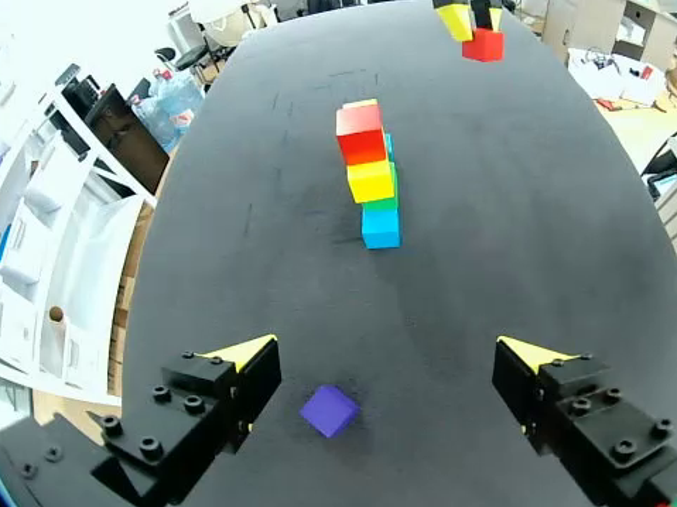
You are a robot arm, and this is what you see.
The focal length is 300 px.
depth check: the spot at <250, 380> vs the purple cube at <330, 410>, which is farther the purple cube at <330, 410>
